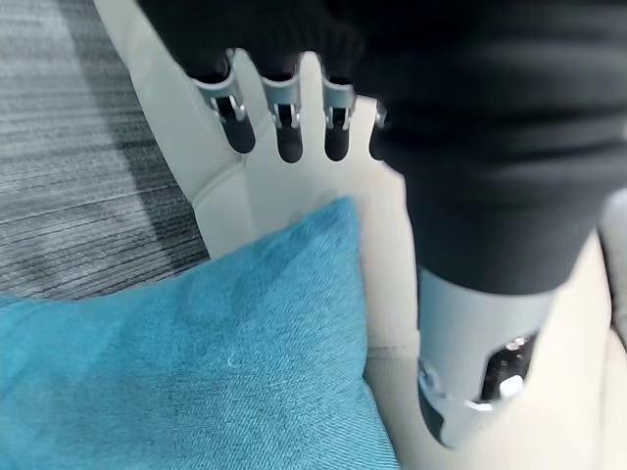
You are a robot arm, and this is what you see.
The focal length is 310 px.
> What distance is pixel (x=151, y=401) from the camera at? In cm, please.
Somewhere near 19.0 centimeters.
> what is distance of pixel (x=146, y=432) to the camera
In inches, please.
It's about 7.3 inches away.
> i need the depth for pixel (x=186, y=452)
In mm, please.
Approximately 172 millimeters.
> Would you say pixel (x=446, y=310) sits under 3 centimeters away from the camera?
Nope
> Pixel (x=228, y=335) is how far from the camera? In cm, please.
Maybe 18.9 centimeters.
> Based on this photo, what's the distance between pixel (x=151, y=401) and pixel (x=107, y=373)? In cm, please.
roughly 4.5 centimeters
